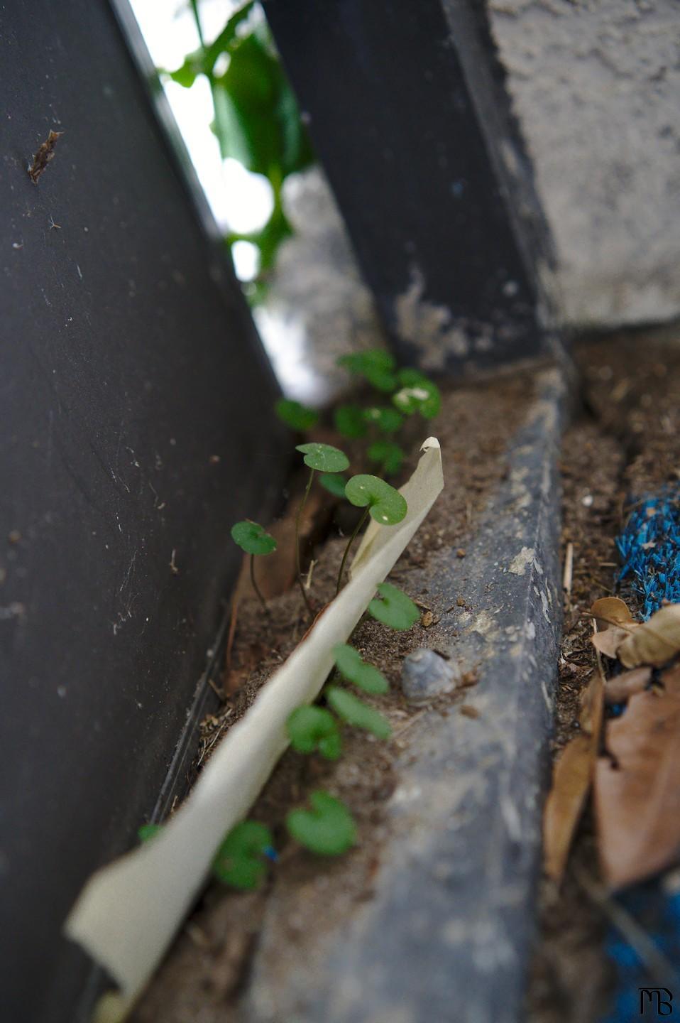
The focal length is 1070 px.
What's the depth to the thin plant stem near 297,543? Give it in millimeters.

about 259 millimeters

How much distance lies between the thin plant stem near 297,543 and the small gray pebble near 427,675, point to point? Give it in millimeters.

about 57 millimeters

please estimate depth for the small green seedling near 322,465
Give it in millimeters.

about 243 millimeters

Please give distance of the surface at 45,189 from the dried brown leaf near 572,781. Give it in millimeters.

about 164 millimeters

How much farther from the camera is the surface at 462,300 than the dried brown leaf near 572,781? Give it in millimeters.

about 122 millimeters

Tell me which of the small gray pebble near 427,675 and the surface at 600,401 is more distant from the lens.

the surface at 600,401

